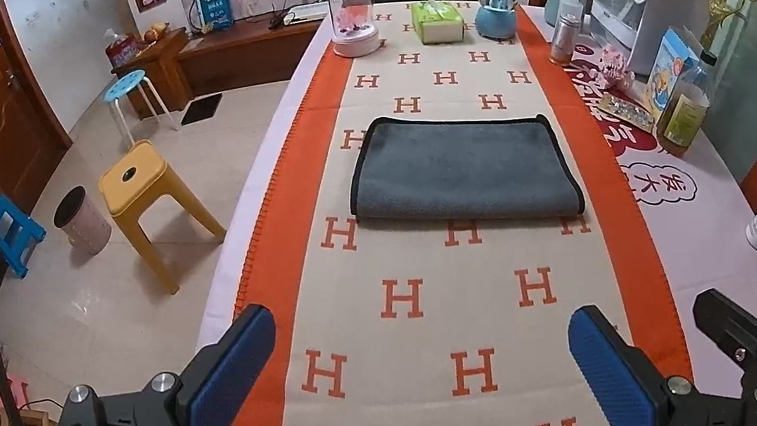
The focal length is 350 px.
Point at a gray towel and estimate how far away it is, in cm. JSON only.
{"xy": [463, 170], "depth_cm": 47.3}
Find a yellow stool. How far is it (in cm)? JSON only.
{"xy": [141, 178], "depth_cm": 94.5}
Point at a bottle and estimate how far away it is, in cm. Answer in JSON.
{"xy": [682, 116], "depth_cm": 45.5}
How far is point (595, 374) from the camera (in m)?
0.088
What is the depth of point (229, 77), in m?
1.976
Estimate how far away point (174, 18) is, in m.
1.798
